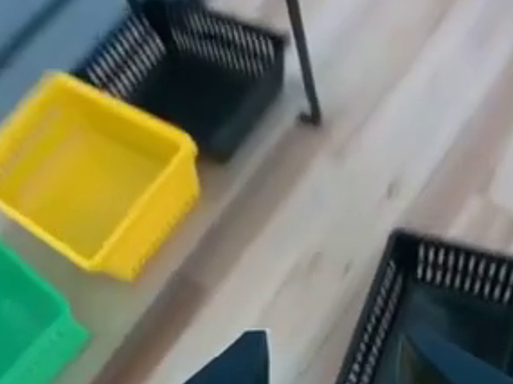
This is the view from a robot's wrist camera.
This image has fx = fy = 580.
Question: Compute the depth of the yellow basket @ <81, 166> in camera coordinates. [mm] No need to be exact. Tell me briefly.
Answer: I'd estimate 481 millimetres.

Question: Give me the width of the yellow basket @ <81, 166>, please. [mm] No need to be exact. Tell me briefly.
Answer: Something like 158 millimetres.

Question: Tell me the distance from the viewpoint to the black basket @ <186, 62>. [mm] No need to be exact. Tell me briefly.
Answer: The depth is 533 millimetres.

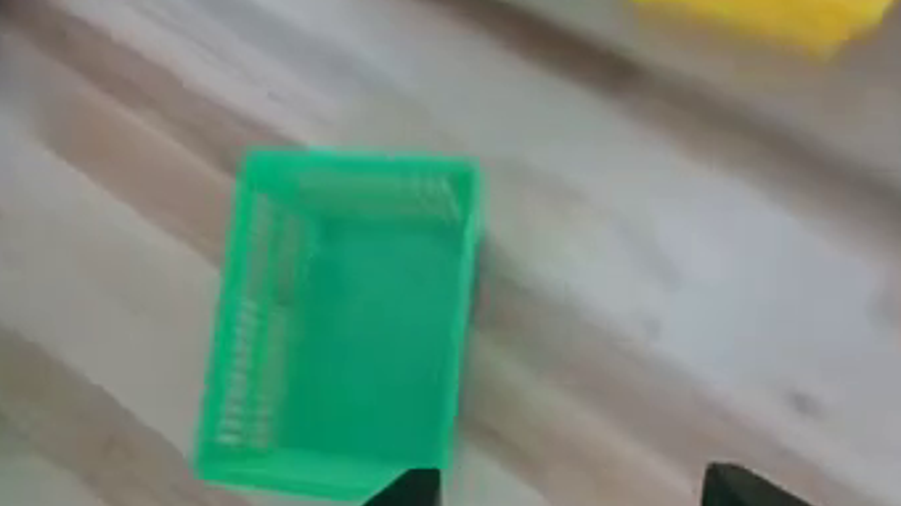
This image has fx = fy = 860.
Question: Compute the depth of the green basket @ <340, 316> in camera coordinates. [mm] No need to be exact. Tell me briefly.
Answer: I'd estimate 421 millimetres.

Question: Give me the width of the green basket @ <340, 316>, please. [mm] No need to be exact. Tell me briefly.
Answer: Something like 112 millimetres.

